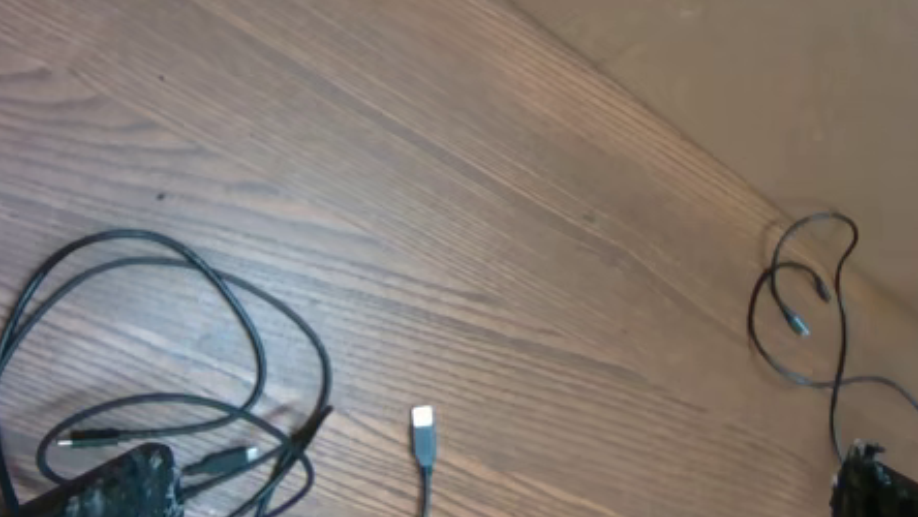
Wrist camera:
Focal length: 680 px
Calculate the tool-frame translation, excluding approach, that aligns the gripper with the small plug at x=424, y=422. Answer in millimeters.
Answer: It's 67 mm to the left and 256 mm down.
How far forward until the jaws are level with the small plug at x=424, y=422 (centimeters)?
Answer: 31.2 cm or so.
